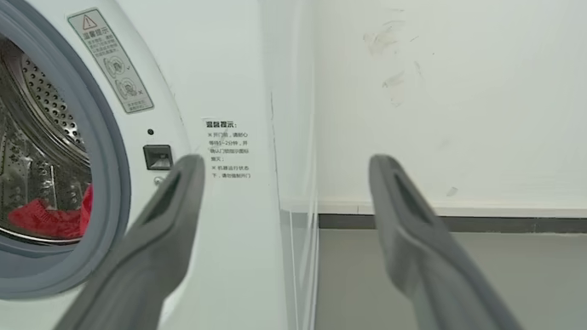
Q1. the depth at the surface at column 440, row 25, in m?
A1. approx. 0.839 m

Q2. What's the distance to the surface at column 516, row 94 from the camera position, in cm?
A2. approx. 87.9 cm

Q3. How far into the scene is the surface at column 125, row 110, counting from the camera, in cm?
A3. approx. 32.8 cm

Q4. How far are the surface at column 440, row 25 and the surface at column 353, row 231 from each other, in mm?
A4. approx. 524 mm

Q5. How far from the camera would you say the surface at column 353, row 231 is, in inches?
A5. approx. 42.2 in

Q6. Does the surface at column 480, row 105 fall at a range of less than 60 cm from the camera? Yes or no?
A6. no

